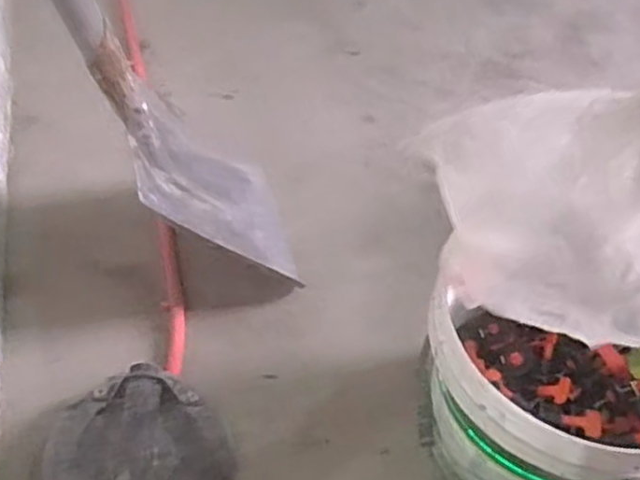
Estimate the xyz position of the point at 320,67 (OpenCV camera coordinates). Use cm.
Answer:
(0.1, -26.9, 110.1)

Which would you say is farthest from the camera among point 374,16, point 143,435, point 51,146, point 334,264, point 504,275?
point 374,16

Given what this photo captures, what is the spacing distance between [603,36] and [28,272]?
0.932 m

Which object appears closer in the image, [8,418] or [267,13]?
[8,418]

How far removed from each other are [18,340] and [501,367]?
550 mm

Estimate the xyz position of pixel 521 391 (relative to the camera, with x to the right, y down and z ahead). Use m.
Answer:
(0.194, 0.147, 0.693)

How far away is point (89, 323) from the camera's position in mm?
859

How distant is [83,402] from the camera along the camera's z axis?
73.3 cm

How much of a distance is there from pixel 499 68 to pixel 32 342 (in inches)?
30.53

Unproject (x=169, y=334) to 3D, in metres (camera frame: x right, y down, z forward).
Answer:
(-0.178, 0.112, 0.824)

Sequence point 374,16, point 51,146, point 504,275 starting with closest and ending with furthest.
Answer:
point 504,275 → point 51,146 → point 374,16

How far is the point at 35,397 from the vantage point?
736 mm

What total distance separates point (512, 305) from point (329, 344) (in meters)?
0.322

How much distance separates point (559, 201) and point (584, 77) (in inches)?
28.73

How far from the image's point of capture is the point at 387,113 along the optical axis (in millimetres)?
1046

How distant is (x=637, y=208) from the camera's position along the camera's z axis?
1.462 ft

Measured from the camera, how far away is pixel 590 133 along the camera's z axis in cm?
43.1

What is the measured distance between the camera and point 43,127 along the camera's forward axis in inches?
40.87

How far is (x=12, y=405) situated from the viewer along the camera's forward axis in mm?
735

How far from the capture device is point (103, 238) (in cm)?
91.9

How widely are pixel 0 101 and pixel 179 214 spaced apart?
0.444m

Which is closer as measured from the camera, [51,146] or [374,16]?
[51,146]

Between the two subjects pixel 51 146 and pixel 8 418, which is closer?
pixel 8 418
